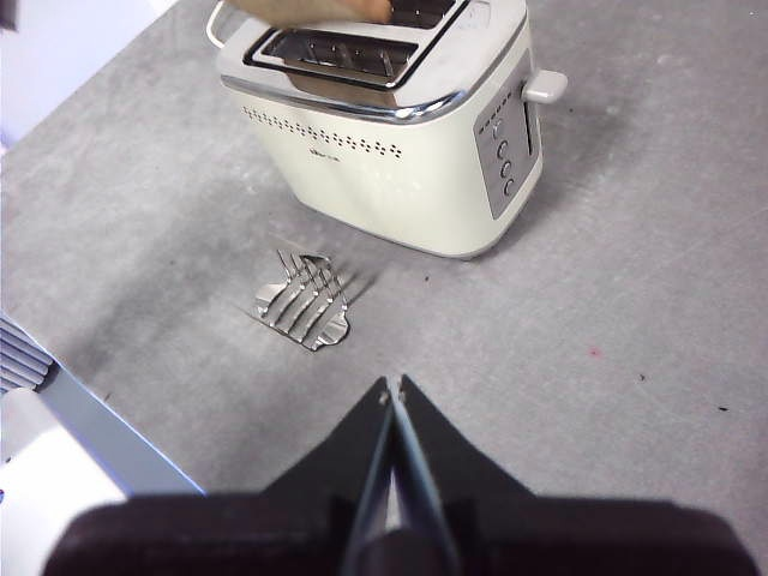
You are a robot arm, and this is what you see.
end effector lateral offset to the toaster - 0.3 centimetres right
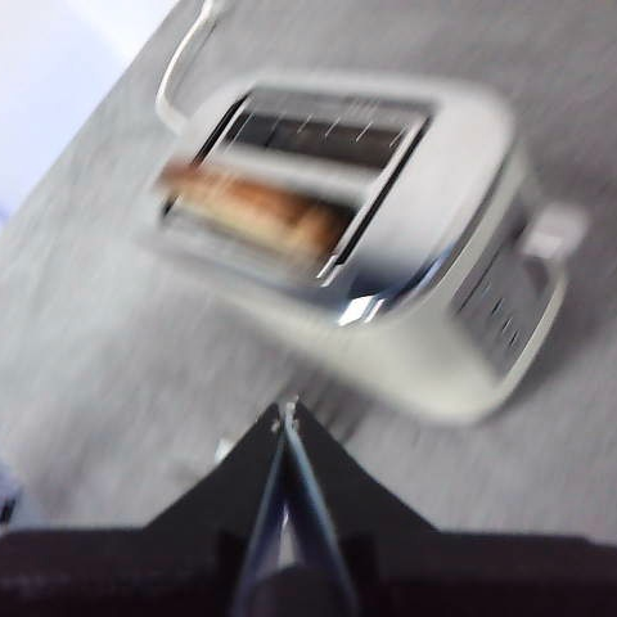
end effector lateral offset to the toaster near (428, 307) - 6.7 centimetres right
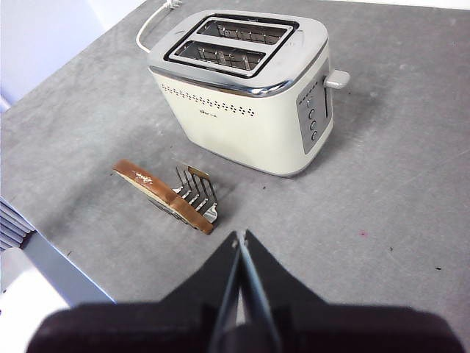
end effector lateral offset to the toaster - 0.5 centimetres right
